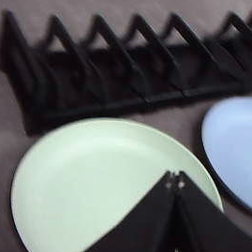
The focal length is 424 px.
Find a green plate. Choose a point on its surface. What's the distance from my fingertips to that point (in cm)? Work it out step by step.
Where the fingertips would meet: at (174, 185), depth ≈ 13.3 cm
Green plate: at (110, 194), depth ≈ 42.7 cm
Forward = object depth − fingertip depth = 42.7 − 13.3 = 29.4 cm
Right of the fingertips ≈ -6.5 cm
Down from the fingertips ≈ 6.8 cm
Total distance = √(forward² + right² + down²) = √(29.4² + (-6.5)² + 6.8²) = 30.9 cm
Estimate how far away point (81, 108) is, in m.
0.465
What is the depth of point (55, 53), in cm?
50.1
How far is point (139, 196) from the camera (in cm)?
43.5
